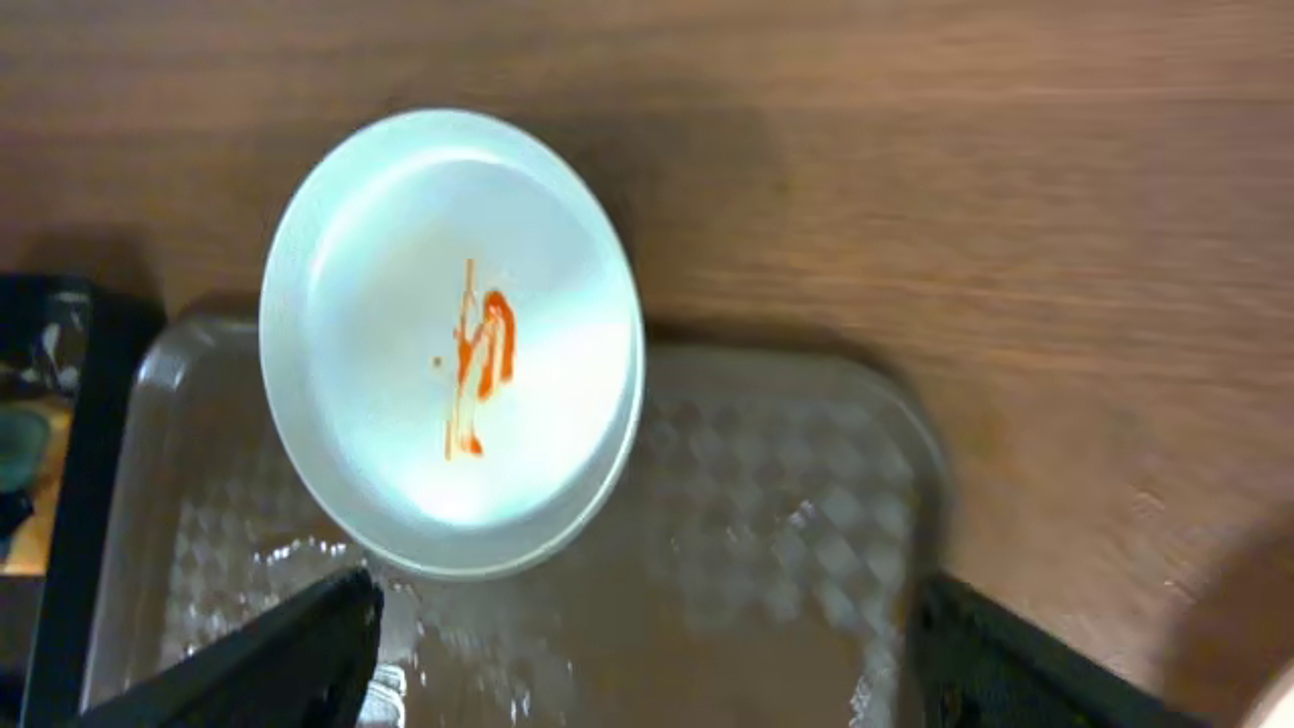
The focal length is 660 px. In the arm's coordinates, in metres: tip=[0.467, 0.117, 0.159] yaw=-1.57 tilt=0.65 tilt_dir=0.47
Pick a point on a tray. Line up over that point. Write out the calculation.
Tray: pixel (809, 526)
Spot straight below the gripper: (784, 513)
Error right in the image: about 0.009 m
Error up in the image: about -0.005 m
Image right, in the arm's axes = (cos(yaw), sin(yaw)) = (cos(-1.57), sin(-1.57)) = (0.001, -1.000)
Image up, in the arm's axes = (-sin(yaw), cos(yaw)) = (1.000, 0.001)
Move = error right * image right + error up * image up = 0.009 * (0.001, -1.000) + (-0.005) * (1.000, 0.001) = (-0.005, -0.009) m
Target = tip + move = (0.467, 0.117) + (-0.005, -0.009) = (0.462, 0.108) m
Length of the move = sqrt((-0.005)^2 + (-0.009)^2) = 0.010 m
Lined up before moving (within 0.02 m)? 0.010 < 0.02, so yes
